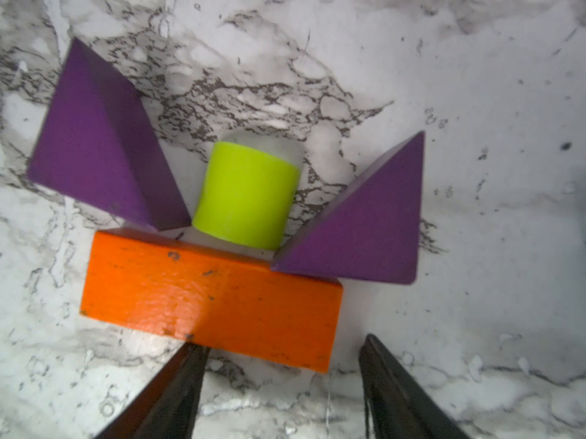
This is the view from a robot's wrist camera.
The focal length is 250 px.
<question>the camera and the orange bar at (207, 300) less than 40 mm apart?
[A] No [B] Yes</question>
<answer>A</answer>
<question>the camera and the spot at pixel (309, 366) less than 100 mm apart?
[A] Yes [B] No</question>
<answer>A</answer>
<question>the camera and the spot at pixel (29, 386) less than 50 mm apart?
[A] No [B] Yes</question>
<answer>A</answer>
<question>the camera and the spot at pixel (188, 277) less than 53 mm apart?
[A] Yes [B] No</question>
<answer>B</answer>
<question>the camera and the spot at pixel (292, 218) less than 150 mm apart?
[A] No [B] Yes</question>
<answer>B</answer>
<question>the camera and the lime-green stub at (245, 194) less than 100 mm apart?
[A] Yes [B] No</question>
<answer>A</answer>
